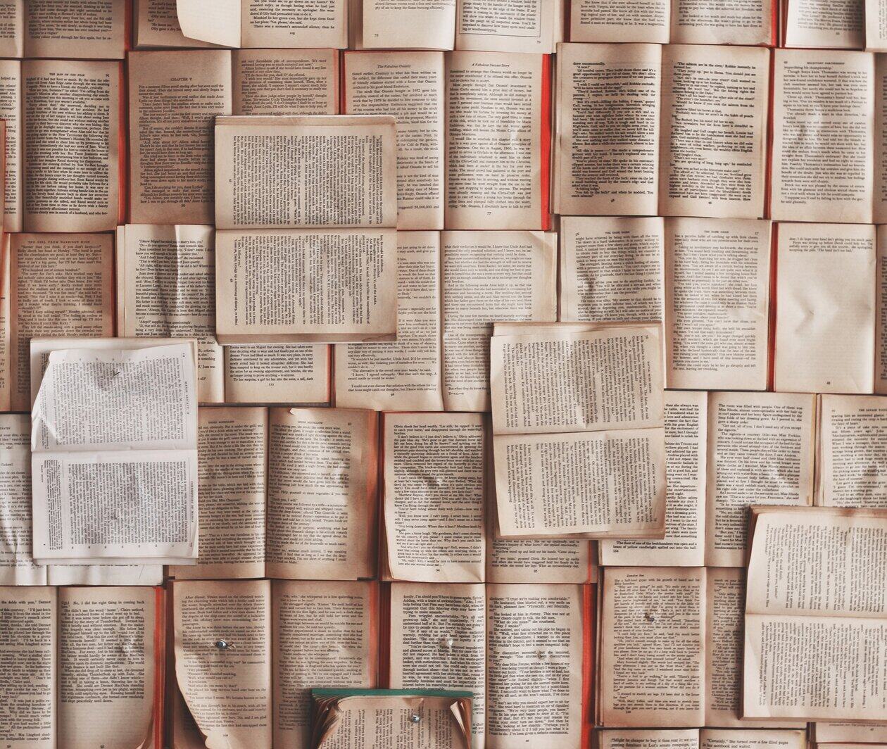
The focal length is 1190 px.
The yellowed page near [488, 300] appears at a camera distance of 46.2 in.
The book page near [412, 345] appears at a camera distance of 46.2 in.
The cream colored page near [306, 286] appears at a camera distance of 45.5 in.
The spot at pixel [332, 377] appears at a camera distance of 46.3 in.
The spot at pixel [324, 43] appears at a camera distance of 45.7 in.
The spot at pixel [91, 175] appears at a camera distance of 46.0 in.
